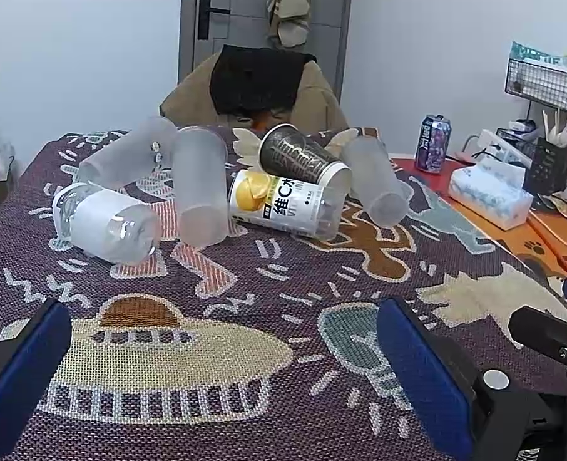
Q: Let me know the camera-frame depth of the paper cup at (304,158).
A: I'd say 21.5 in.
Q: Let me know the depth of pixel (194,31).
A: I'd say 64.8 in.
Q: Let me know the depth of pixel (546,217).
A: I'd say 25.6 in.
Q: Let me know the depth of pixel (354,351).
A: I'd say 12.3 in.
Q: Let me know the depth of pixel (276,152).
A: I'd say 22.5 in.
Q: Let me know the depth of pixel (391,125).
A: I'd say 66.3 in.
